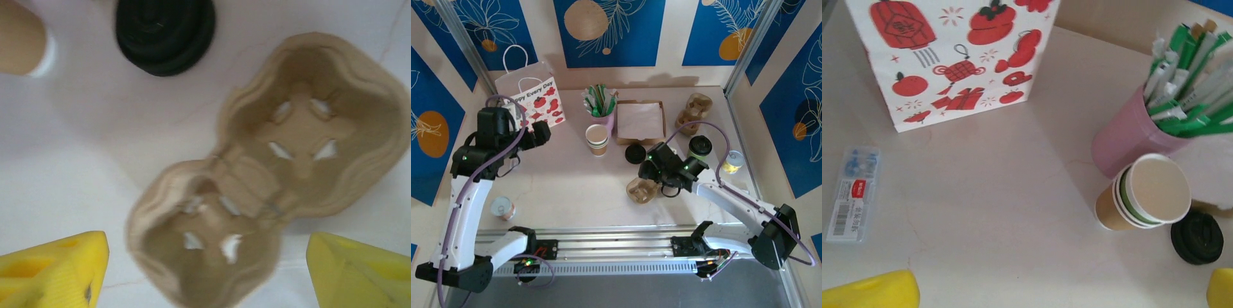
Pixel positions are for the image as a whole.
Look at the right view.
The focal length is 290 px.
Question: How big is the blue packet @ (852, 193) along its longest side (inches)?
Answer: It measures roughly 5.0 in.

